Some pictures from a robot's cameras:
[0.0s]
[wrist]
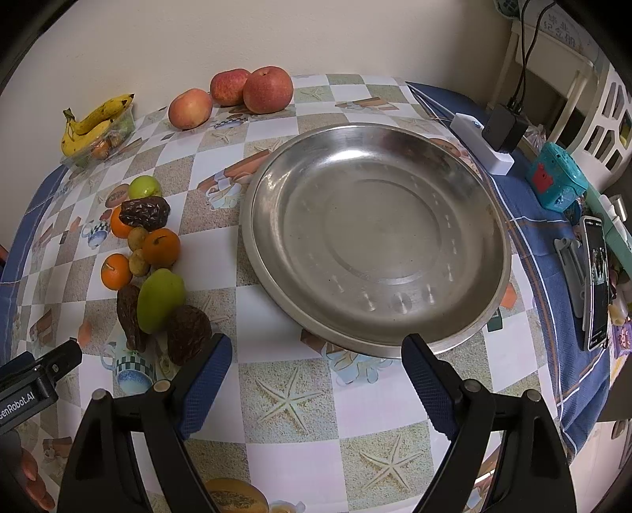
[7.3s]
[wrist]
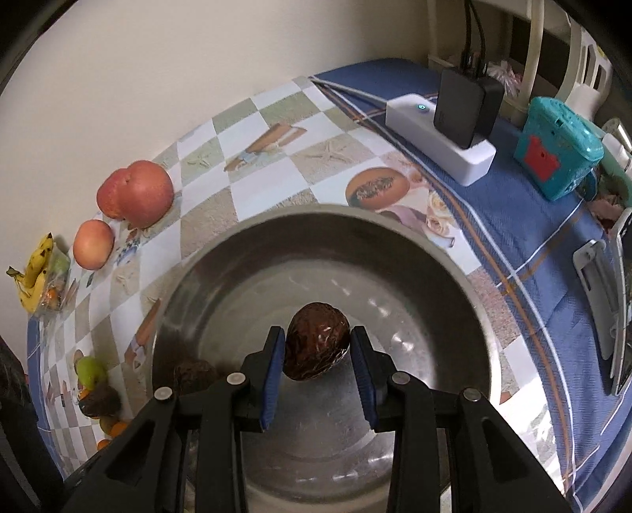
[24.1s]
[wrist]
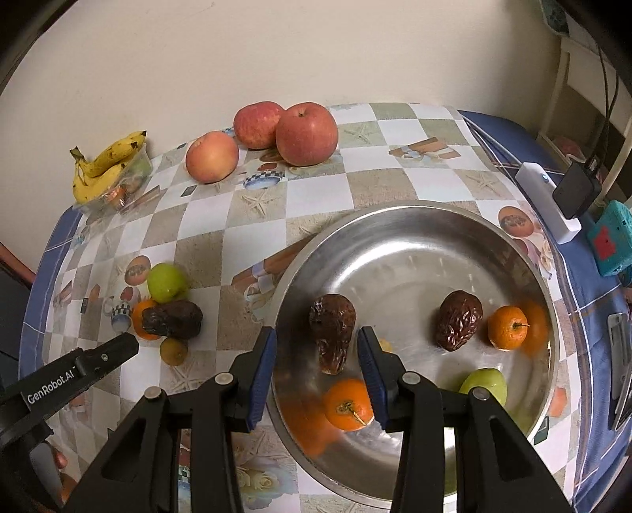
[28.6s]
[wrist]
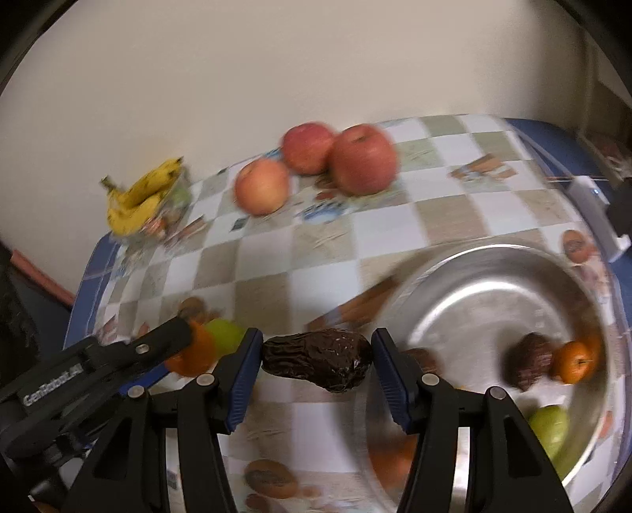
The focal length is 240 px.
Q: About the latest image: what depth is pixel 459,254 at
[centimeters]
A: Estimated at 15.8 cm.
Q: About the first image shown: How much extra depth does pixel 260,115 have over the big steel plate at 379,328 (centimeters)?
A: 13.2 cm farther.
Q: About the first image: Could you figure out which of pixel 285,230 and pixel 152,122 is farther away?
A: Pixel 152,122.
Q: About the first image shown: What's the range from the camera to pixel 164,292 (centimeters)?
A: 15.3 cm.
